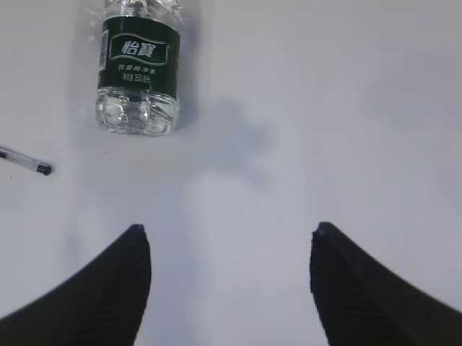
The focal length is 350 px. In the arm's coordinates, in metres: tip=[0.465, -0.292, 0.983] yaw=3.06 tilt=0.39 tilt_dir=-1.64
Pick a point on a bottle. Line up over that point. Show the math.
Bottle: at (137, 104)
Going straight down, the gripper lands at: (227, 179)
Offset right in the picture ~ -0.066 m
Offset up in the picture ~ 0.062 m
Picture right, in the arm's axes = (cos(yaw), sin(yaw)) = (cos(3.06), sin(3.06)) = (-0.997, 0.082)
Picture up, in the arm's axes = (-sin(yaw), cos(yaw)) = (-0.082, -0.997)
Move = offset right * picture right + offset up * picture up = -0.066 * (-0.997, 0.082) + 0.062 * (-0.082, -0.997) = (0.061, -0.067) m
New position = tip + move = (0.465, -0.292) + (0.061, -0.067) = (0.526, -0.359) m
Distance to move = sqrt(0.061**2 + (-0.067)**2) = 0.091 m
Lined up already (within 0.02 m)? 0.091 >= 0.02, so no
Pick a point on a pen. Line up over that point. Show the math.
Pen: at (10, 155)
Going straight down, the gripper lands at: (227, 179)
Offset right in the picture ~ -0.190 m
Offset up in the picture ~ 0.023 m
Picture right, in the arm's axes = (cos(yaw), sin(yaw)) = (cos(3.06), sin(3.06)) = (-0.997, 0.082)
Picture up, in the arm's axes = (-sin(yaw), cos(yaw)) = (-0.082, -0.997)
Move = offset right * picture right + offset up * picture up = -0.190 * (-0.997, 0.082) + 0.023 * (-0.082, -0.997) = (0.188, -0.039) m
New position = tip + move = (0.465, -0.292) + (0.188, -0.039) = (0.653, -0.331) m
Distance to move = sqrt(0.188**2 + (-0.039)**2) = 0.192 m
Lined up already (within 0.02 m)? 0.192 >= 0.02, so no
